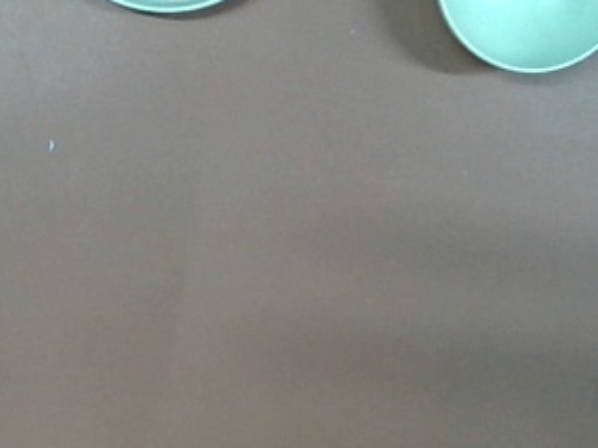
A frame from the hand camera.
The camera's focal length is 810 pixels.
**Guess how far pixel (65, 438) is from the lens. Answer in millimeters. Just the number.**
620

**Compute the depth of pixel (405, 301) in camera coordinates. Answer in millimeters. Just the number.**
635

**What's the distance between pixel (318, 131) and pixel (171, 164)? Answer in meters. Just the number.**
0.113

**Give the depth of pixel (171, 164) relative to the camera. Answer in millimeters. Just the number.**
600

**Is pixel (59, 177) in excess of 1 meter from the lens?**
no

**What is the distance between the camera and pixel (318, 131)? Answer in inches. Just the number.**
24.0

